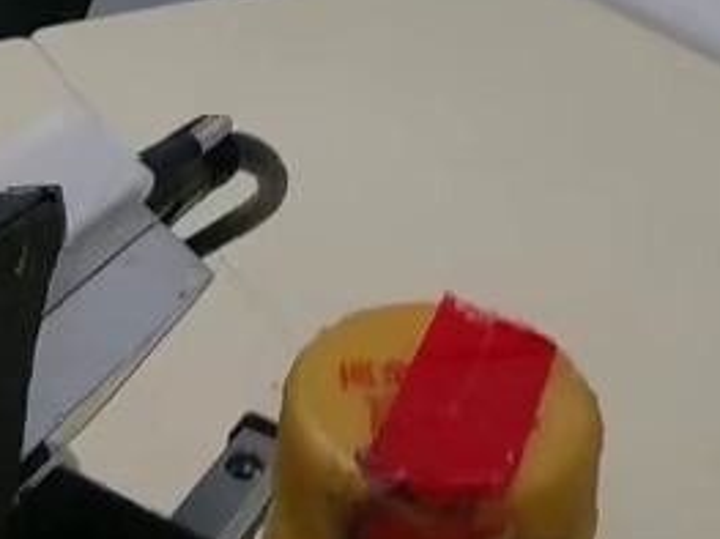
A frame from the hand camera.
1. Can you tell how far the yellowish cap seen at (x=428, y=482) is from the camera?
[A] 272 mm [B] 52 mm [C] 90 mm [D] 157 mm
[C] 90 mm
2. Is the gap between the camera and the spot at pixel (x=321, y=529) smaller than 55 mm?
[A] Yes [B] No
[B] No
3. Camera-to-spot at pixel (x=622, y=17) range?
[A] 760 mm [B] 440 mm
[A] 760 mm
